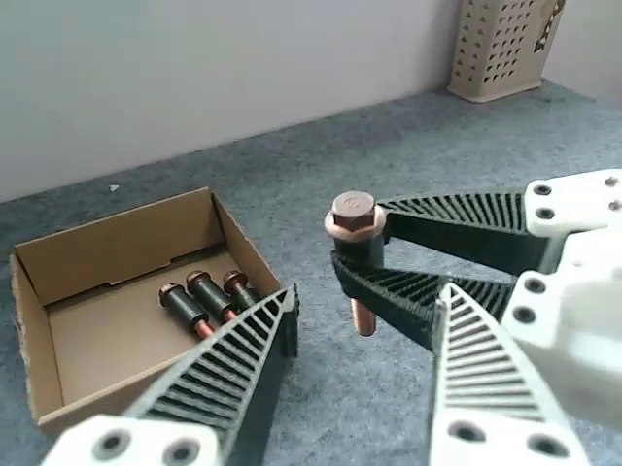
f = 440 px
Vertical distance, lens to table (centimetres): 26
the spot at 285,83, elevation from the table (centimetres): 5
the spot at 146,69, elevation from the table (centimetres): 10
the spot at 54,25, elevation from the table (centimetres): 15
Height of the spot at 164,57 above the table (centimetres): 11
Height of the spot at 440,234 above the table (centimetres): 17
